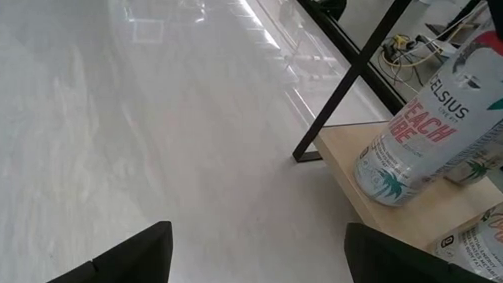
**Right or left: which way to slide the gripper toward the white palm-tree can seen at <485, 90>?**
It's right for the white palm-tree can seen at <485, 90>.

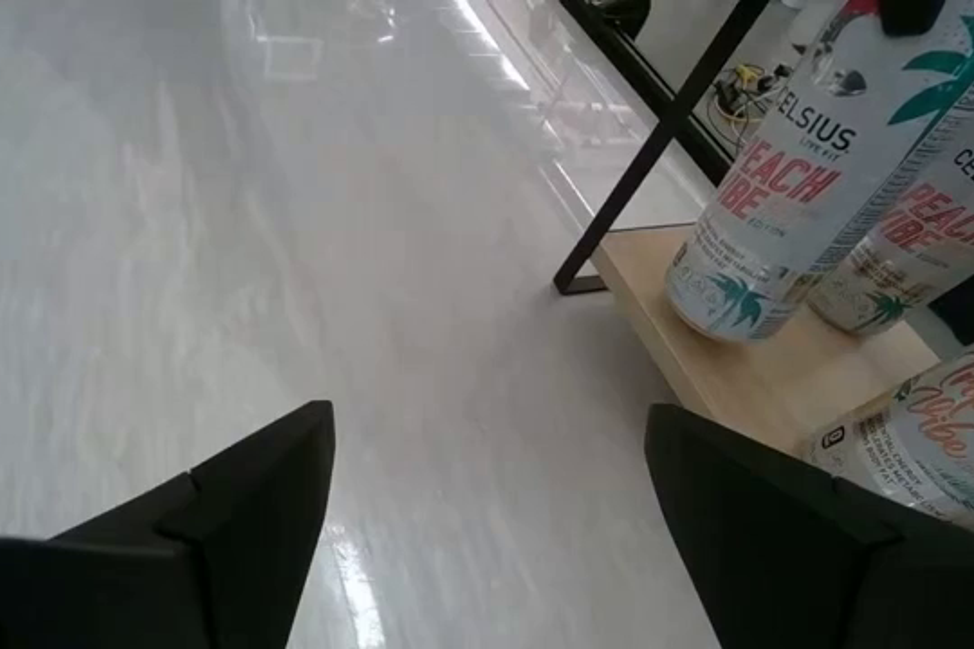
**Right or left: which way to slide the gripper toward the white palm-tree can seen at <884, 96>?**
It's right for the white palm-tree can seen at <884, 96>.

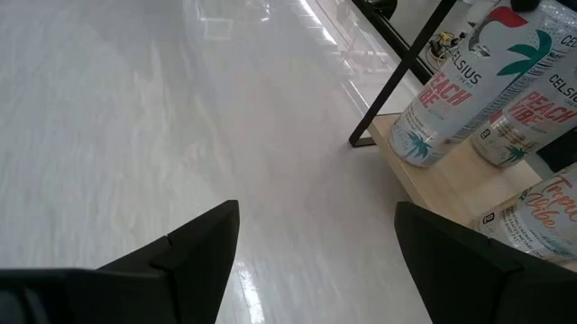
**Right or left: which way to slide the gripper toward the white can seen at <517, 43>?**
It's right for the white can seen at <517, 43>.

